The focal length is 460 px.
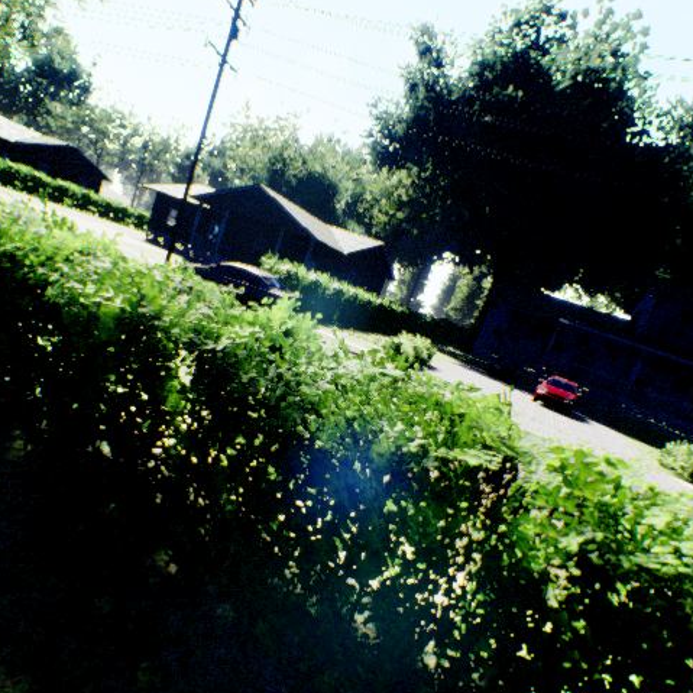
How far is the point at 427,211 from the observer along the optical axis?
73.2 meters

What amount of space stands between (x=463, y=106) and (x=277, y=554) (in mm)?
53523

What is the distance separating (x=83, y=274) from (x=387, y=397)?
2366 millimetres

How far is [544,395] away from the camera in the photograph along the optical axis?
23877 millimetres

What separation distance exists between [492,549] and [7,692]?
7.70 ft

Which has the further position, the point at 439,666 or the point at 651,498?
the point at 651,498

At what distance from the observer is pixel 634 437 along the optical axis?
25.8m

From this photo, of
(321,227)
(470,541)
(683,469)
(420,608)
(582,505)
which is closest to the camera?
(582,505)

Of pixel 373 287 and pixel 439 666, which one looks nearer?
pixel 439 666

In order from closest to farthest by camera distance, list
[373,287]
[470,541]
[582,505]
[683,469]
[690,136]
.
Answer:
[582,505], [470,541], [683,469], [373,287], [690,136]

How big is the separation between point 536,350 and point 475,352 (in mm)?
4770

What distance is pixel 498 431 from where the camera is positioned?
261cm

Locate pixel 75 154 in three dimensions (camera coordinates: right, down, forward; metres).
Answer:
(-32.52, -22.81, 56.32)

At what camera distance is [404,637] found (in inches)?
92.1

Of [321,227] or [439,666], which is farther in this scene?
[321,227]

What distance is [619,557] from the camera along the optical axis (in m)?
1.86

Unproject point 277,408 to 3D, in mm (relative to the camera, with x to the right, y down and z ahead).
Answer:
(-399, 360, 2595)

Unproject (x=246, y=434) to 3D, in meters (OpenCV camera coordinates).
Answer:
(-0.55, 0.49, 2.50)

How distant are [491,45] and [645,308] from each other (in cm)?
3261

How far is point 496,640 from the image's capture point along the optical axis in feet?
6.89

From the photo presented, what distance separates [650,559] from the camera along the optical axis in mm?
1815

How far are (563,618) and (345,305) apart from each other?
2824 centimetres

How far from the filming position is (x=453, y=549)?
7.60 feet
